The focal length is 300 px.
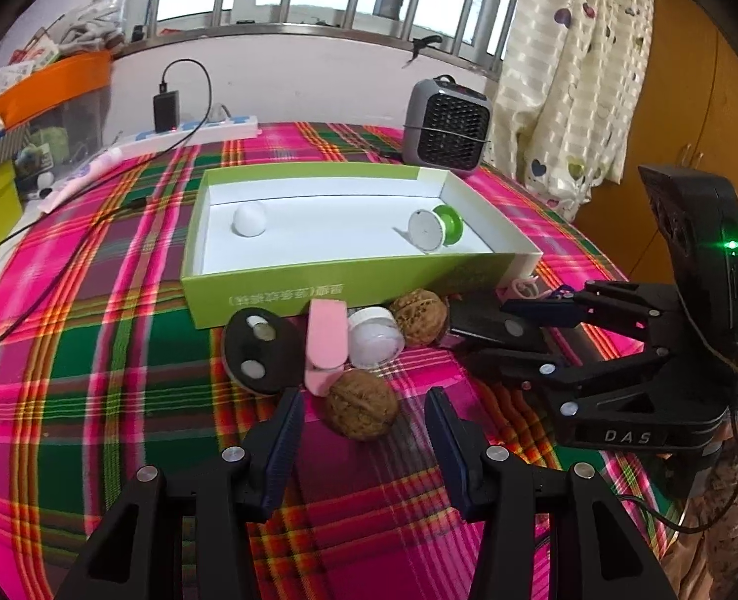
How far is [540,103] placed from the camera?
59.4cm

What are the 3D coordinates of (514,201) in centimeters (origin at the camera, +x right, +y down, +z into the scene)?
(21.3, -14.6, 39.4)

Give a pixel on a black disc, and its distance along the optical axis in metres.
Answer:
[255,350], 0.122 metres

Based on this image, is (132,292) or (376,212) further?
(376,212)

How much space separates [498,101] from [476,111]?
44.9 cm

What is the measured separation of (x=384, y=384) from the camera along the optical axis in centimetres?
12.0

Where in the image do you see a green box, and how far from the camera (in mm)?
[344,277], 154 mm

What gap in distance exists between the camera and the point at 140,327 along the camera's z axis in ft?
0.449

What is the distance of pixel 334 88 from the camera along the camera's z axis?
544 millimetres

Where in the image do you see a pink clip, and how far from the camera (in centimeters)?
(325, 344), 12.7 centimeters

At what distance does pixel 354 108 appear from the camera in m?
0.593

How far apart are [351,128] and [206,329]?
1.686 ft

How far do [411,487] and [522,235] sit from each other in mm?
204

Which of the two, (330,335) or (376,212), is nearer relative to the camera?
(330,335)

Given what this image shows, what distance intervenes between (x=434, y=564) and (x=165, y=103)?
569 mm

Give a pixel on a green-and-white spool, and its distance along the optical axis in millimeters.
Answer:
[436,229], 219 millimeters

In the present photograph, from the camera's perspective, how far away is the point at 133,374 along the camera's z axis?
0.383 feet

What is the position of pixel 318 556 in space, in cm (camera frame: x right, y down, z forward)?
(-1.9, 9.4, 8.2)

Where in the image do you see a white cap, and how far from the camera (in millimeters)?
(374, 337), 136 millimeters

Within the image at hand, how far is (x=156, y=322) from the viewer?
14.2 cm

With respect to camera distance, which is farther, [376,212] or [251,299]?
[376,212]

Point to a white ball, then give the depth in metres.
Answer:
[249,218], 0.193 metres

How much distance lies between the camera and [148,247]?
184 mm
